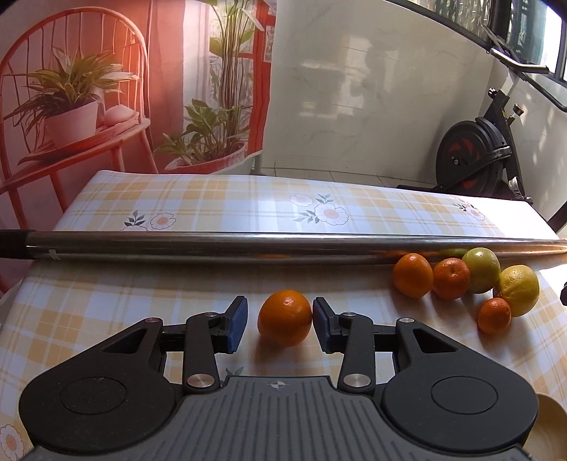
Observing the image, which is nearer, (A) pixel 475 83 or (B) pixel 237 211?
(B) pixel 237 211

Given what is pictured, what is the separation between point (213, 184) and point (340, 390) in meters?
0.296

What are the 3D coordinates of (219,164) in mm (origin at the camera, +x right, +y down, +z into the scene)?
(-210, -269, 896)

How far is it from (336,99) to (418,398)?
131.1 centimetres

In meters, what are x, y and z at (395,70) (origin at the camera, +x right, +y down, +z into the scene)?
(0.573, -0.838, 1.020)

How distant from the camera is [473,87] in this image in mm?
1017

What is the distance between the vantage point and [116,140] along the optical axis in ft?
1.812

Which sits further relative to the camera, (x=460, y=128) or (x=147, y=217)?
(x=460, y=128)

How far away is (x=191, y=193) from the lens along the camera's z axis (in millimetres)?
297

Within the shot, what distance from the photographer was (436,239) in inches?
9.13

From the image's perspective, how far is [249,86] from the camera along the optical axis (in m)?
0.815

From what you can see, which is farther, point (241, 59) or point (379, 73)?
point (379, 73)

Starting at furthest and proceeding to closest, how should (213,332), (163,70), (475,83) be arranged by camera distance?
(475,83), (163,70), (213,332)

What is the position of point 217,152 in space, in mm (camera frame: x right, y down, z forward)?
(-213, -304, 867)

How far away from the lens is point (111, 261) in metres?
0.198

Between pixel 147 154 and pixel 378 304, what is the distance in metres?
0.713

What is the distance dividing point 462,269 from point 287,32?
45.48 inches

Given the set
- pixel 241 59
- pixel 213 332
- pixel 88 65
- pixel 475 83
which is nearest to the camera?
pixel 213 332

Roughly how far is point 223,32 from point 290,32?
0.444 meters

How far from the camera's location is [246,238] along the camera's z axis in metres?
0.209

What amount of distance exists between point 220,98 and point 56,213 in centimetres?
60.4

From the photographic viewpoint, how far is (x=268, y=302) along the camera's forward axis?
15.6cm

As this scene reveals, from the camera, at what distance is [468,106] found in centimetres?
109.7
